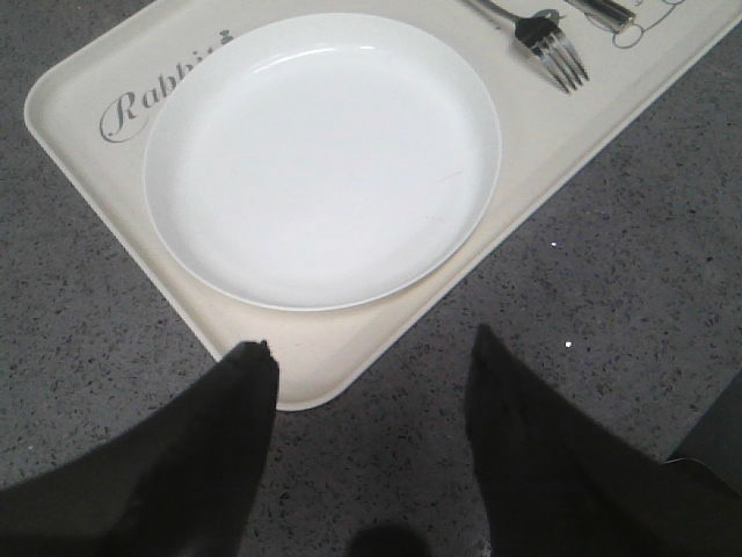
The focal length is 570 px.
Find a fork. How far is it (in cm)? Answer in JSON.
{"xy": [537, 31], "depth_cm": 31.9}
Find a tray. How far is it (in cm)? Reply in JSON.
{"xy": [91, 109], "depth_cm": 34.3}
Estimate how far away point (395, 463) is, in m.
0.241
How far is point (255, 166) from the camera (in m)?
0.311
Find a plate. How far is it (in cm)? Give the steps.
Position in the image: (322, 157)
Opposite edges: (146, 197), (499, 126)
Span in the image = sqrt((499 - 146)**2 + (197 - 126)**2) = 360 px
Physical span ~ 18.2 cm
Depth = focal length * physical span / span in the image = 570 * 18.2 / 360 = 28.8 cm
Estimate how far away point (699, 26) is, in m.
0.331
